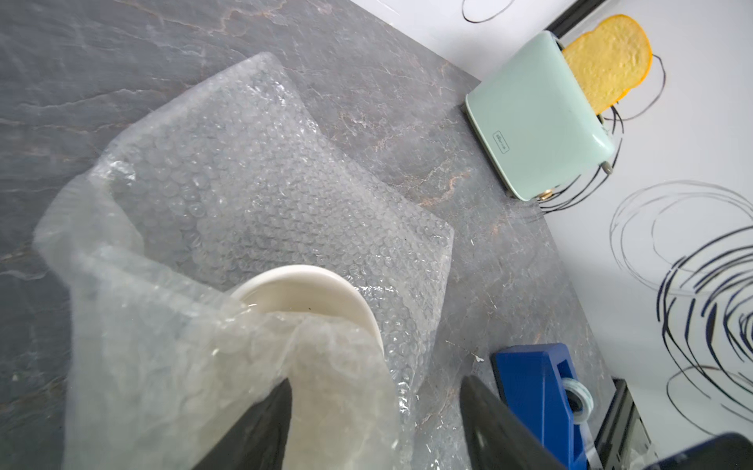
* **L/R offset from the gripper to the bubble wrap at column 241, row 196:** left by 101 mm
* **end effector to the bubble wrap at column 241, row 196 axial:** 131 mm
* **Image-frame vertical shift to point the jaws at the bubble wrap at column 241, row 196:** up
